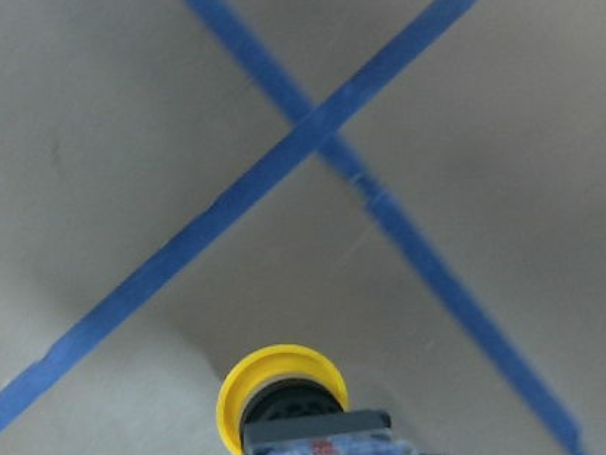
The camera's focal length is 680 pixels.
How far is pixel (558, 148) from where the picture was taken? A rough figure will do. Say it as you would aloud. Answer: two hundred seventy millimetres
how far pixel (558, 148) from pixel (240, 41)
A rough figure will do. Say it as you would aloud. Answer: one hundred thirty millimetres
What is the depth value of pixel (240, 41)? A rough figure will do. Say it as you would aloud. Answer: two hundred fifty millimetres
How far from the camera would you say pixel (570, 216) is? A rough figure will do. Say it as you would aloud. Answer: two hundred seventy-one millimetres
How far does the camera sit from pixel (508, 35)? A rough figure will do. Say it as you would aloud. Answer: two hundred sixty-seven millimetres
For this image, determine the depth of pixel (45, 82). A rough figure will do. Say it as you would aloud. Answer: two hundred thirty-nine millimetres
